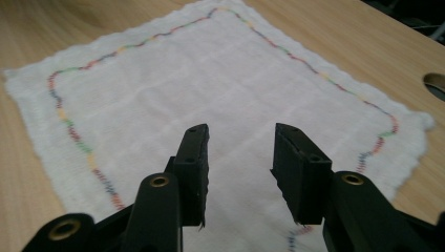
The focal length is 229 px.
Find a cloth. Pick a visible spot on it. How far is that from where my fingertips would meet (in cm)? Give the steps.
Where the fingertips would meet: pixel (240, 139), depth ≈ 11.2 cm
Cloth: pixel (210, 88), depth ≈ 21.4 cm
Forward = object depth - fingertip depth = 21.4 - 11.2 = 10.2 cm
Right of the fingertips ≈ -2.0 cm
Down from the fingertips ≈ -4.1 cm
Total distance = √(forward² + right² + down²) = √(10.2² + (-2.0)² + (-4.1)²) = 11.2 cm
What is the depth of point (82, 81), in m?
0.204
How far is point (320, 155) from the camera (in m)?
0.074
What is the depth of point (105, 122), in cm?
18.3
